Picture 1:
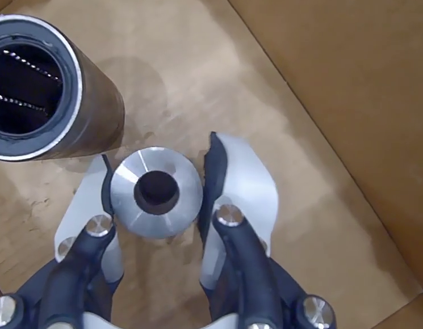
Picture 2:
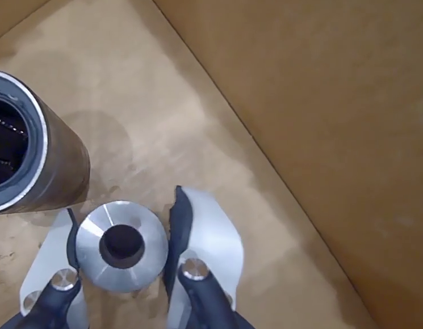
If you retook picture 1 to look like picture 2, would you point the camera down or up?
Up
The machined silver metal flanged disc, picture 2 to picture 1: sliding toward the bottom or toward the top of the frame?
Toward the top
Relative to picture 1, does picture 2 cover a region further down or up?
Up
